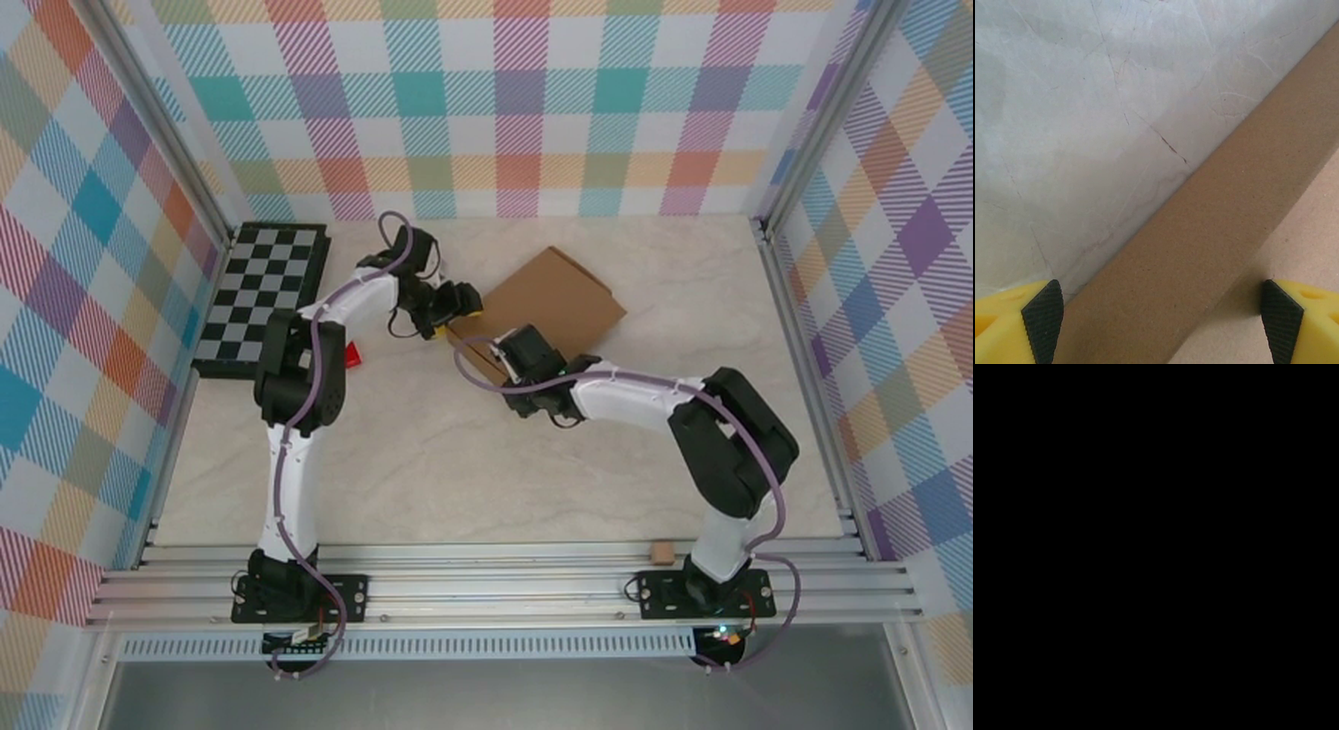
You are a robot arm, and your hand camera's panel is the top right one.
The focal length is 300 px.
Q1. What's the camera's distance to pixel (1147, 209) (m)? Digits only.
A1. 0.12

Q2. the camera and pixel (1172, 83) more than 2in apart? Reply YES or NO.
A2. YES.

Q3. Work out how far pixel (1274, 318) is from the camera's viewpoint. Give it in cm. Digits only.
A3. 8

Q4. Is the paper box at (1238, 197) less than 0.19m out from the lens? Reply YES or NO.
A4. YES.

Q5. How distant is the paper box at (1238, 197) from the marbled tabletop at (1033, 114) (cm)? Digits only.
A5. 7

